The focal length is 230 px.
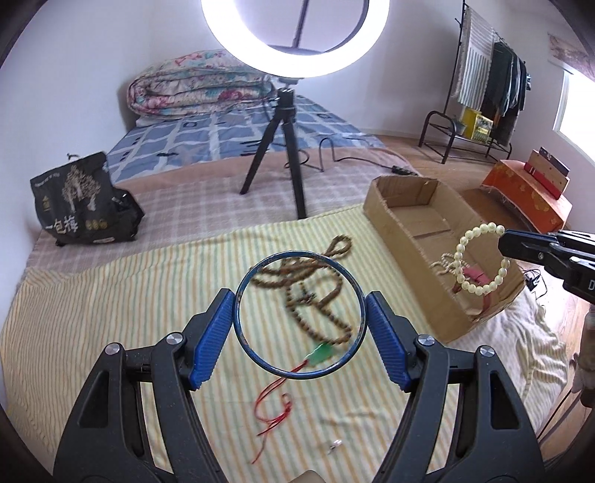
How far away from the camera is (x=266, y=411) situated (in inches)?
6.23

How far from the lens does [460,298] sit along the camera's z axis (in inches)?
9.46

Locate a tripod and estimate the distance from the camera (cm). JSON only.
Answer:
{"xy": [290, 149], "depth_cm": 31.8}

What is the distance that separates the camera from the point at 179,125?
772 millimetres

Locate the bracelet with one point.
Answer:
(459, 256)

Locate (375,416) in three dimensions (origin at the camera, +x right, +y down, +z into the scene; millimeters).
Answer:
(73, 173, 156)

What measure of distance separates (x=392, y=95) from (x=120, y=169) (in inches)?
77.18

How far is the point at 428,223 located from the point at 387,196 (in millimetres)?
90

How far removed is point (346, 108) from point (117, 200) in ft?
5.78

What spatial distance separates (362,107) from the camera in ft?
5.29

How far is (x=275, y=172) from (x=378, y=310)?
0.41 metres

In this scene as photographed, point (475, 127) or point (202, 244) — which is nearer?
point (202, 244)

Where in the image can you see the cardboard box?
[394,208]

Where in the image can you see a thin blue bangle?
[298, 253]

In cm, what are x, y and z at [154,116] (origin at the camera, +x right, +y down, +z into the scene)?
(-65.5, -53.9, 79.4)

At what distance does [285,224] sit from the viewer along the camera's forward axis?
339mm

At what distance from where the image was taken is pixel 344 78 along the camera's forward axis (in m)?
1.41

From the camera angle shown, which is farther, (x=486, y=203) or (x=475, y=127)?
(x=475, y=127)

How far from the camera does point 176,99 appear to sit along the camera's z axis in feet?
2.58

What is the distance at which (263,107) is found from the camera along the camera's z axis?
980mm

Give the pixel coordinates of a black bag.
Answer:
[74,208]
